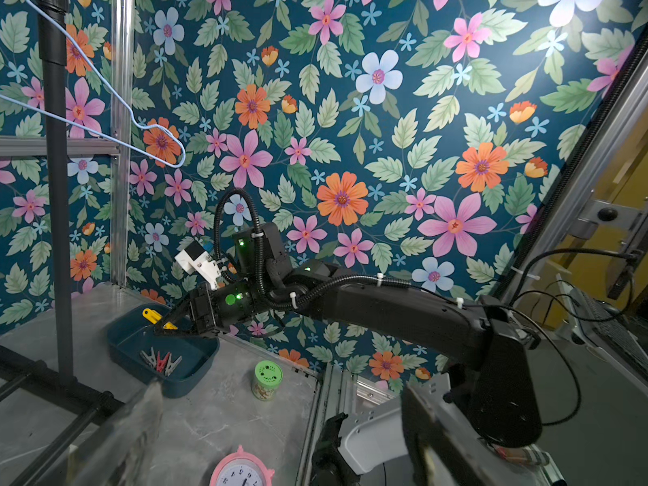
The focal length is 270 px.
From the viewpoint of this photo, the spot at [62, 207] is 336 millimetres away.
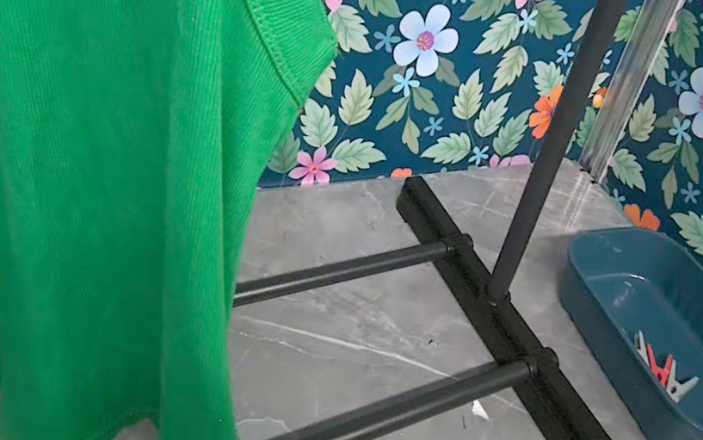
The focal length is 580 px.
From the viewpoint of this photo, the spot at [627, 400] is 568 millimetres away.
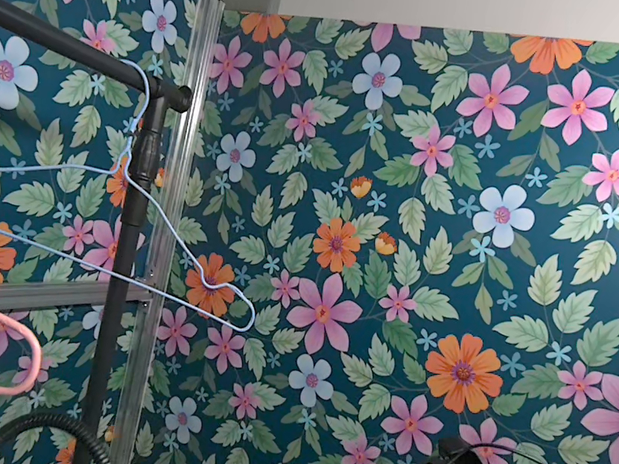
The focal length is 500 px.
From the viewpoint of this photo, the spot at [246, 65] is 953 millimetres away.
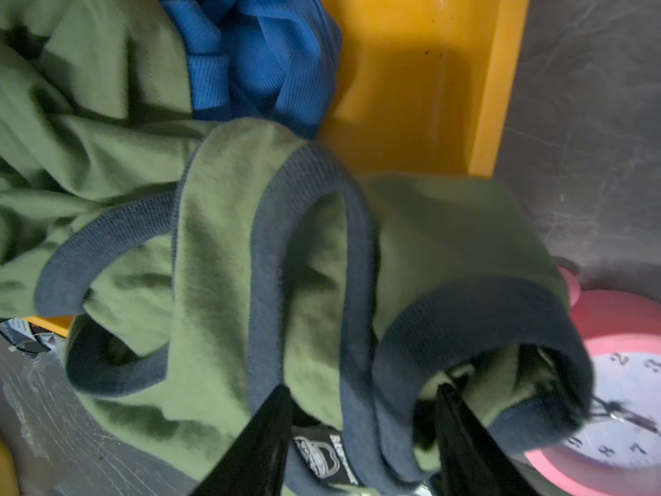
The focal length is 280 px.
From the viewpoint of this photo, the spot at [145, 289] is 135 millimetres away.
